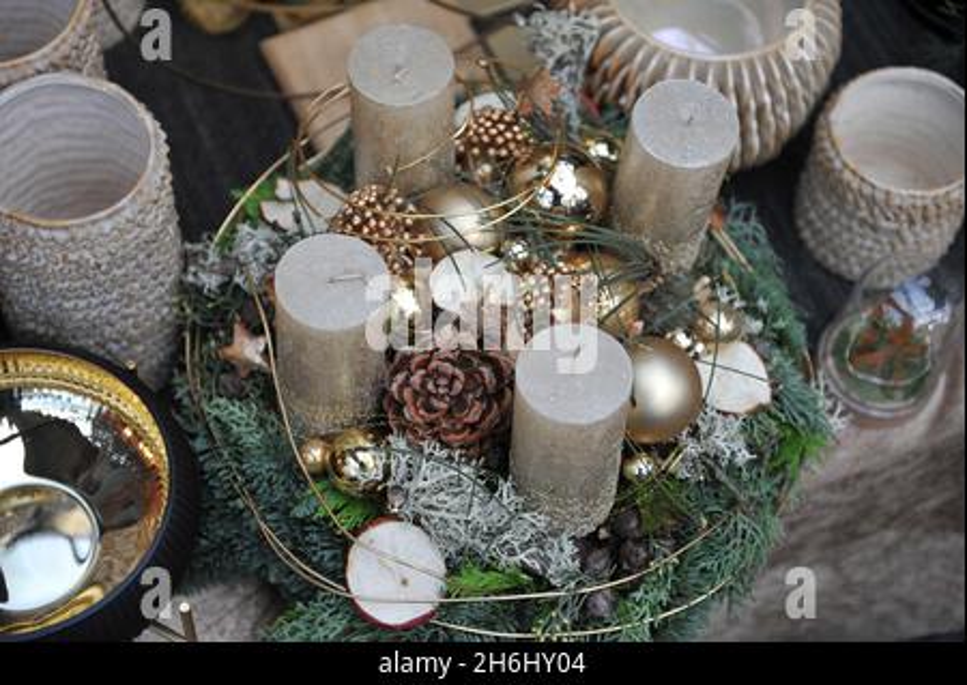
Measured across, the pine cone at (452, 398) comes to 0.07 m.
The width across the silver pillar candle at (570, 424) works out to 0.05 m.
The maximum extent of the matte gold ornament at (662, 391) is roughly 0.05 m.
